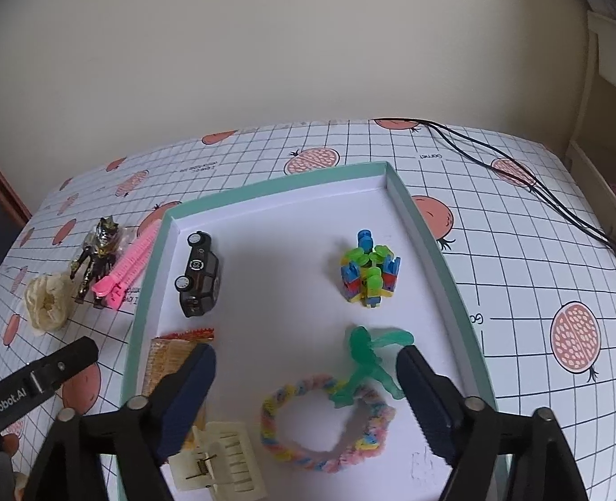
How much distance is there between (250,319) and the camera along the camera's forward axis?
0.195 m

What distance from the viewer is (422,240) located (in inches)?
7.74

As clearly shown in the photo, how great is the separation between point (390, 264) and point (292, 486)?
0.481 feet

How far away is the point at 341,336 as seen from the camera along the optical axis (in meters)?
0.176

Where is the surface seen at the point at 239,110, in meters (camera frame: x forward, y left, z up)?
(0.443, 0.123, 0.256)

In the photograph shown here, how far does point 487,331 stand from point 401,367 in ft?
0.363

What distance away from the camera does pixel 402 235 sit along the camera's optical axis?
22.3 cm

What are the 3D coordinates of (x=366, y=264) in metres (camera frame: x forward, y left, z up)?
(0.163, -0.035, -0.008)

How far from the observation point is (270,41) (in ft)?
1.141

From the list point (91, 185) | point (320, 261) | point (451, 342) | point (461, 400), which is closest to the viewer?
point (461, 400)

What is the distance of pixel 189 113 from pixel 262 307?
45.0 centimetres

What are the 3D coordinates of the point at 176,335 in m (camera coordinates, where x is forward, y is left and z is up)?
(0.181, 0.099, -0.062)

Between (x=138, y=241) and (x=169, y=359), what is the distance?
0.494 feet

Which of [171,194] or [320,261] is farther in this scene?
[171,194]

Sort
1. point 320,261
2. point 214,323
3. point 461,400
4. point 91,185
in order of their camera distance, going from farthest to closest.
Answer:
point 91,185 → point 320,261 → point 214,323 → point 461,400

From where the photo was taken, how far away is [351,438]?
132mm

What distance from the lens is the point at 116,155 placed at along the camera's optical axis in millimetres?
542

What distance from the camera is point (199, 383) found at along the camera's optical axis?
0.085 m

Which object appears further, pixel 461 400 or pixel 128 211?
pixel 128 211

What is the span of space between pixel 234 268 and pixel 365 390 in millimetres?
146

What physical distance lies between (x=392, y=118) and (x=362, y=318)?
12.83 inches

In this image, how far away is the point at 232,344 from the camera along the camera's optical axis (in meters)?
0.185

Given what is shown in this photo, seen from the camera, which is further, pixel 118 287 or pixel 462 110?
pixel 462 110
